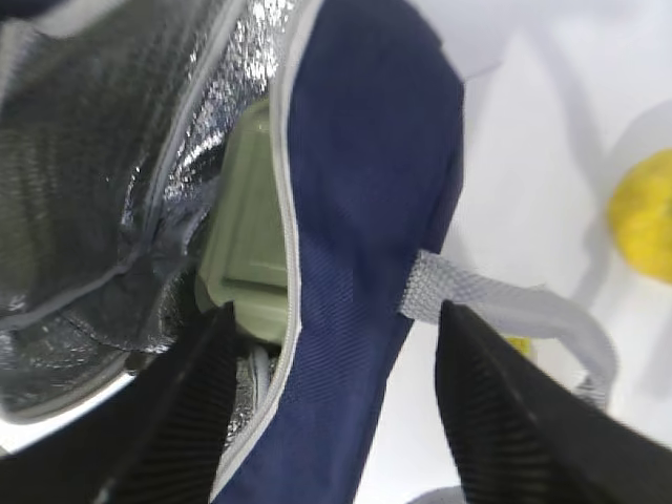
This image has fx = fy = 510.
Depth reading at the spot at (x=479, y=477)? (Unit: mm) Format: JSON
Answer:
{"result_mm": 93}
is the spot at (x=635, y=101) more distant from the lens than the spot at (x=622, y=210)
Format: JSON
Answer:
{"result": true}
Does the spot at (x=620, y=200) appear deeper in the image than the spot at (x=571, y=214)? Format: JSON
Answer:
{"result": false}
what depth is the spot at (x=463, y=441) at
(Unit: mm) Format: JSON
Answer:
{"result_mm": 102}
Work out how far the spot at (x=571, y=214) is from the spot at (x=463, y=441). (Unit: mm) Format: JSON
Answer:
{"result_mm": 279}
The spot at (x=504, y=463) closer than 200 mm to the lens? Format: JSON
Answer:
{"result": true}
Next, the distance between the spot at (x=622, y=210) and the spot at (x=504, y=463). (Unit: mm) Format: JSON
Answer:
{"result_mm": 233}
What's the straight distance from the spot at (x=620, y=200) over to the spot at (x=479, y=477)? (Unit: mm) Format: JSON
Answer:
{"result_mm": 231}
